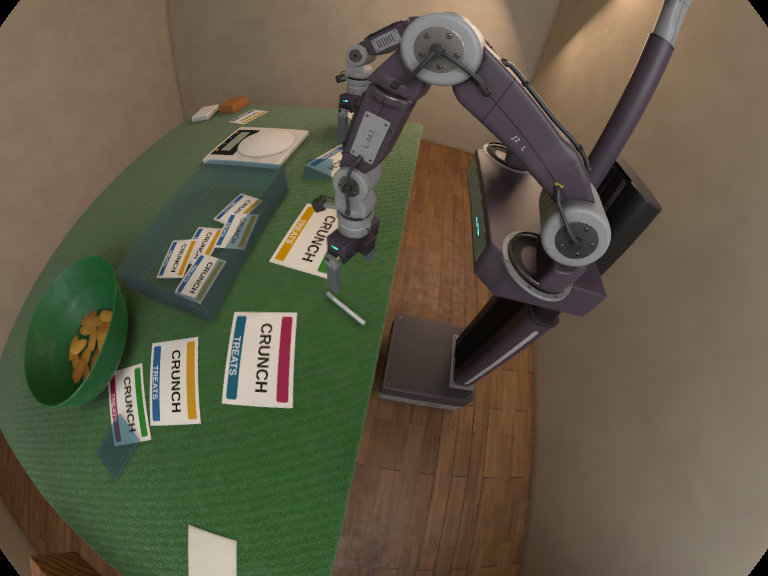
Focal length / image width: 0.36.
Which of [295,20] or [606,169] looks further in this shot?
[295,20]

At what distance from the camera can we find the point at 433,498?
3.610 ft

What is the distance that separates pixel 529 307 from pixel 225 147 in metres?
1.579

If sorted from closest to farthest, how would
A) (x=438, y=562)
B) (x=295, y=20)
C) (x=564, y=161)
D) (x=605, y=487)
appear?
(x=564, y=161) < (x=605, y=487) < (x=438, y=562) < (x=295, y=20)

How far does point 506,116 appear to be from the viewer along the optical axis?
0.825 feet

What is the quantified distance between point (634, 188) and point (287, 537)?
3.436ft

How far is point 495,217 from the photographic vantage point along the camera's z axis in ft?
1.543

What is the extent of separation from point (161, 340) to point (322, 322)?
53.4 centimetres

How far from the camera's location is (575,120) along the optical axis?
4.543 feet

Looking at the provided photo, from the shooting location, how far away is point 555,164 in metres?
0.263

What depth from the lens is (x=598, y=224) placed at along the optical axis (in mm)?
274

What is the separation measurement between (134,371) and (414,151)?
5.275 feet

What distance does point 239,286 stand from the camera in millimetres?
817

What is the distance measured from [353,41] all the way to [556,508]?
403.6 centimetres

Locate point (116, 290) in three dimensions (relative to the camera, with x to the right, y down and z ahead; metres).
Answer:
(-0.770, 0.007, 0.544)

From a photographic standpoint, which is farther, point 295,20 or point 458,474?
point 295,20

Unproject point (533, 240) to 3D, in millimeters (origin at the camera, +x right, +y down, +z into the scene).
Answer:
(271, -86, 452)

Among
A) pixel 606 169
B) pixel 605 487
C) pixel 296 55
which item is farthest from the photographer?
pixel 296 55

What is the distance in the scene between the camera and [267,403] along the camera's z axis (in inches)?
25.09

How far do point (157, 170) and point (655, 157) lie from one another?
2.546 meters

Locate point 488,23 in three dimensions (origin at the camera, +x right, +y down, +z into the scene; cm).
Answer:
(101.8, -257.7, 171.6)

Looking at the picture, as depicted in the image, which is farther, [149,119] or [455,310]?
[149,119]

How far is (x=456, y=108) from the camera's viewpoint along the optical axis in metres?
2.603
